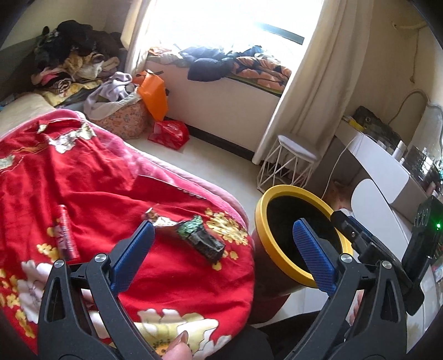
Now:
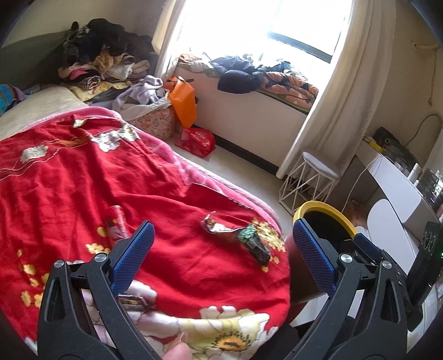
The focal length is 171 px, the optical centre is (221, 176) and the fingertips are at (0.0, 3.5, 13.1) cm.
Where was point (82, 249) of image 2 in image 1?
[33, 249]
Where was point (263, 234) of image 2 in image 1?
[217, 226]
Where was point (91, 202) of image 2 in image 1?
[44, 204]
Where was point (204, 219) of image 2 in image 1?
[145, 213]
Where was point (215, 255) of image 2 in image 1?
[157, 252]
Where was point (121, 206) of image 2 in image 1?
[66, 205]
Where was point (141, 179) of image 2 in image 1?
[88, 176]
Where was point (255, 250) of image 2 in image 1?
[199, 246]
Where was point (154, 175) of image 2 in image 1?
[102, 171]
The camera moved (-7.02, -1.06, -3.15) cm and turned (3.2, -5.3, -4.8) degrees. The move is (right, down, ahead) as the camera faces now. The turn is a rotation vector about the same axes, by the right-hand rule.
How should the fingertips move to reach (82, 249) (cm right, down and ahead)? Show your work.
Match in image 1: (33, 249)
Lens distortion: too large to triangulate
Depth by eye ~ 15.2 cm
Right of the camera ~ -18.1 cm
Down from the camera ~ 9.5 cm
From the fingertips = (right, down, depth) - fingertips = (-18.1, 9.5, 15.2) - (0.0, 3.5, 13.1) = (-18.1, 6.0, 2.1) cm
Between the fingers? no
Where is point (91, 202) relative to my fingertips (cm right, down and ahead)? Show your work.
Match in image 1: (44, 204)
Lens distortion: too large to triangulate
Depth by eye ~ 22.0 cm
Right of the camera ~ -21.4 cm
Down from the camera ~ 4.3 cm
From the fingertips = (right, down, depth) - fingertips = (-21.4, 4.3, 22.0) - (0.0, 3.5, 13.1) = (-21.4, 0.8, 8.9) cm
Between the fingers? no
